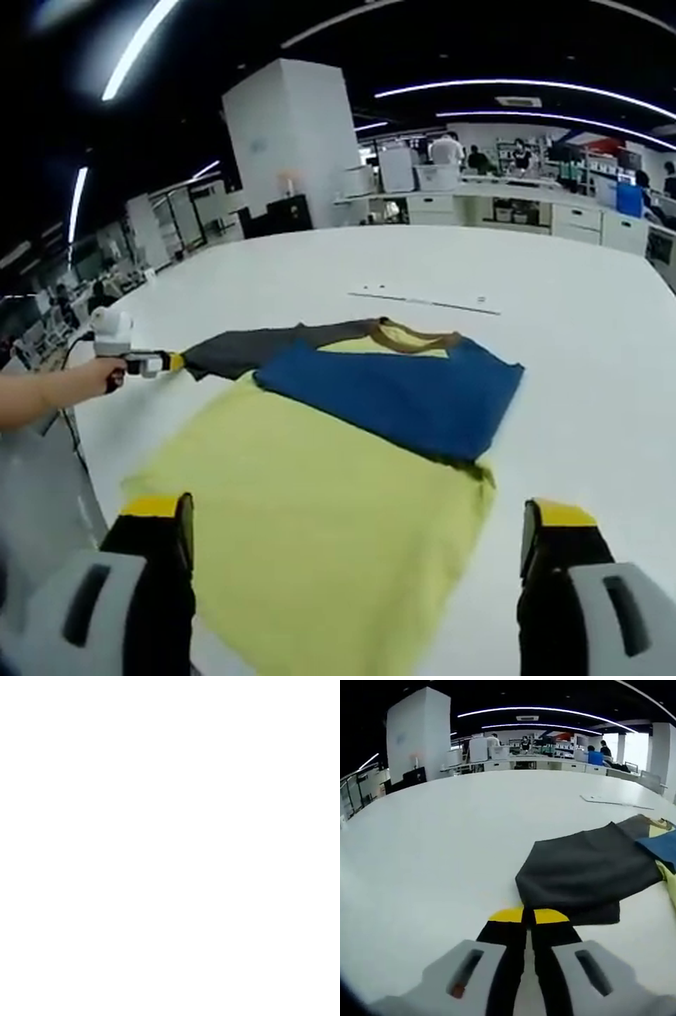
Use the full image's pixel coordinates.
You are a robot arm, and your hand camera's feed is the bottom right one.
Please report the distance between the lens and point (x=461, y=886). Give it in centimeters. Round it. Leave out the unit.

15

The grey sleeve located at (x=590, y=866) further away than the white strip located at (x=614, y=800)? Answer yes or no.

No

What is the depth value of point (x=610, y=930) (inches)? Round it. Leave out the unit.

4

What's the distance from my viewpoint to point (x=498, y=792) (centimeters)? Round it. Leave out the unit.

43

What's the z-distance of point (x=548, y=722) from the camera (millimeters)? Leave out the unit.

4413

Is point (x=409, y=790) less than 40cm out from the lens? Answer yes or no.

No

